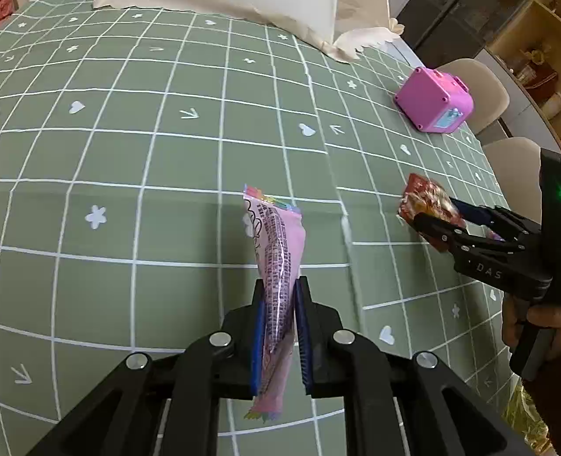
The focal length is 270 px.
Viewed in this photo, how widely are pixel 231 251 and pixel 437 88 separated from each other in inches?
12.19

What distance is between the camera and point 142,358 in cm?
6.1

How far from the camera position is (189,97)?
0.194 m

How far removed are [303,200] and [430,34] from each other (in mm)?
1744

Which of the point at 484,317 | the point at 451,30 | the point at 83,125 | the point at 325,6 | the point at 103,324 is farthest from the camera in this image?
the point at 451,30

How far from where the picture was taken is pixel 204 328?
13.4 cm

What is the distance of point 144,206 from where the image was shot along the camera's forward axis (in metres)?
0.147

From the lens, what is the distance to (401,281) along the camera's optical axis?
198mm

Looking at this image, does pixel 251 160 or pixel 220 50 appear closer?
pixel 251 160

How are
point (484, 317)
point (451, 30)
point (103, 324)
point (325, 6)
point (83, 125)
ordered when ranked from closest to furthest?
point (103, 324) → point (83, 125) → point (484, 317) → point (325, 6) → point (451, 30)

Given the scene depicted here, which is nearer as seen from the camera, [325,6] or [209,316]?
[209,316]

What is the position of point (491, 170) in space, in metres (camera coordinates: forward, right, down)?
(0.407, 0.421, -0.112)

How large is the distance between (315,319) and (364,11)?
0.676m

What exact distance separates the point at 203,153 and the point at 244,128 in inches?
1.68

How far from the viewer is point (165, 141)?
6.69 inches

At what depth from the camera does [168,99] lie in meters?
0.186

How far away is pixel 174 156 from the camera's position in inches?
6.61

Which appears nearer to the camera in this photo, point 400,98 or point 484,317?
point 484,317

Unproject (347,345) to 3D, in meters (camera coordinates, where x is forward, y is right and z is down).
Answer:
(0.070, 0.019, 0.033)

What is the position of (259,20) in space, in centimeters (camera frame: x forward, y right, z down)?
(29.2, -3.0, -28.8)

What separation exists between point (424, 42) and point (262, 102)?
1.687 metres

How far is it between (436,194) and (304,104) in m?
0.158

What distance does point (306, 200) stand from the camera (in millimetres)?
192
